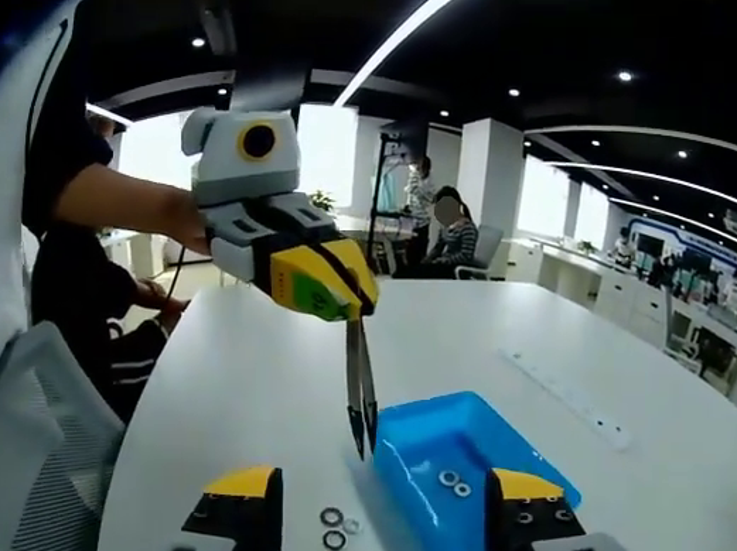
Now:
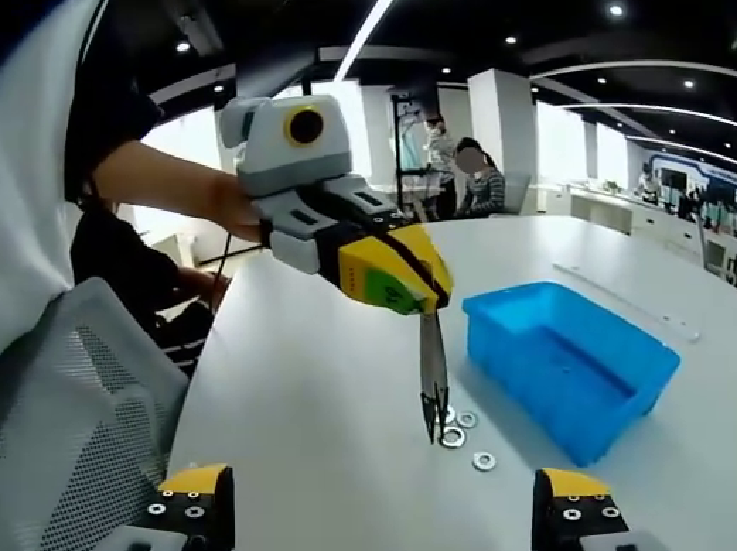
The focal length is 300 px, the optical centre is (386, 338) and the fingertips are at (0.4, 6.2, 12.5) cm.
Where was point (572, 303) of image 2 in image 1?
[486, 418]
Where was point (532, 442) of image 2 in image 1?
out of view
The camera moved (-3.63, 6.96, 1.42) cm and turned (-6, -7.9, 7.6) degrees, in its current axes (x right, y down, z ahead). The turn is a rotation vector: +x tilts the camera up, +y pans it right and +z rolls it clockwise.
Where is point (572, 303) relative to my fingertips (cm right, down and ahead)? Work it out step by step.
Same point in image 1: (486, 418)
Lens distortion: too large to triangulate
Depth by eye ≈ 25.5 cm
Right of the camera ≈ 18.4 cm
Down from the camera ≈ -3.5 cm
Offset = (right, down, depth) - fingertips = (18.4, -3.5, 25.5) - (0.4, 6.2, 12.5) = (18.0, -9.7, 13.0) cm
Would closing now pinch that exact spot? no
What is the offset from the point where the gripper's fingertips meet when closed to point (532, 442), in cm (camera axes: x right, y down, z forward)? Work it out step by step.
Same point in image 1: out of view, so can't triangulate
Depth by eye ≈ 17.7 cm
Right of the camera ≈ 9.9 cm
Down from the camera ≈ 7.1 cm
Offset = (right, down, depth) - fingertips = (9.9, 7.1, 17.7) - (0.4, 6.2, 12.5) = (9.5, 0.9, 5.2) cm
Would closing now pinch that exact spot? no
